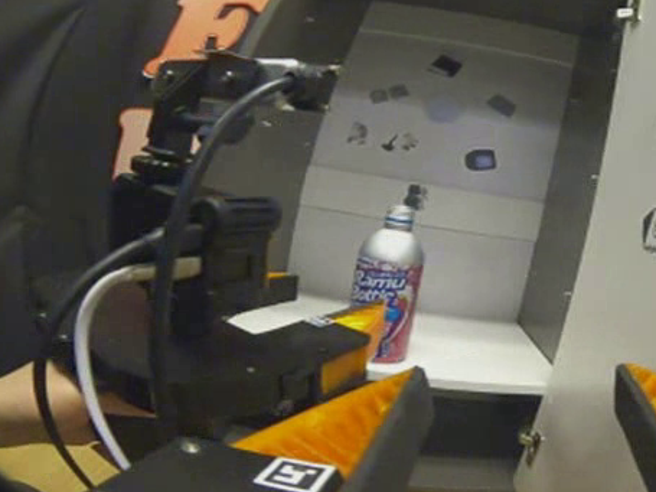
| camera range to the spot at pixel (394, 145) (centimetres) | 70.5 |
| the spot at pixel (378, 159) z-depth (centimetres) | 71.2 |
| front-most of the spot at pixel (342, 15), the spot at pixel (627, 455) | spot at pixel (627, 455) |
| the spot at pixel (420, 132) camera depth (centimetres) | 69.5 |
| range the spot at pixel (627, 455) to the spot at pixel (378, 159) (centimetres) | 59.0 |
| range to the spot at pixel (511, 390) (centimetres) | 42.6 |
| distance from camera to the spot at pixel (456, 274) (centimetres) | 70.2 |
